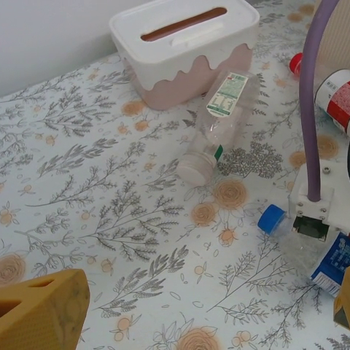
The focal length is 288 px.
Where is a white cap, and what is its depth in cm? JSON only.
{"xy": [195, 169], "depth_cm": 32.4}
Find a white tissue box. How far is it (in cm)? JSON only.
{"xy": [183, 44], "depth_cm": 36.4}
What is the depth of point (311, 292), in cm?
29.6
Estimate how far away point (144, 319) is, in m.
0.28
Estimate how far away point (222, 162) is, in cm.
37.6
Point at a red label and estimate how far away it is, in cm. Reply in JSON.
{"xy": [338, 93], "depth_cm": 35.8}
